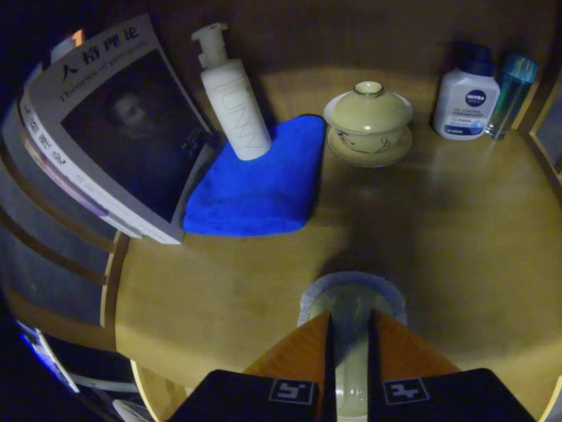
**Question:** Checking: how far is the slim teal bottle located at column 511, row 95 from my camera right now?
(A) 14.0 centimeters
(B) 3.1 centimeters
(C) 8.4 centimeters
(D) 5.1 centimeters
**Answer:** A

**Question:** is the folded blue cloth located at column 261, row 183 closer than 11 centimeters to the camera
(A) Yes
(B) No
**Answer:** B

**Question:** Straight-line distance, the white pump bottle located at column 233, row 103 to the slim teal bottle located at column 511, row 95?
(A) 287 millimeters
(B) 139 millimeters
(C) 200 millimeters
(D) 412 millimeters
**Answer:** A

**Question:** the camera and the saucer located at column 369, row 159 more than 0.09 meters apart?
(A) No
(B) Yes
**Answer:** B

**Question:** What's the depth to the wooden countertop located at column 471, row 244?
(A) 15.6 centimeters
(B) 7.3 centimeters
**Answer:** A

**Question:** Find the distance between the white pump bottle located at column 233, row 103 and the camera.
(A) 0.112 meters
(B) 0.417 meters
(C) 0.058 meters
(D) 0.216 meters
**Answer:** D

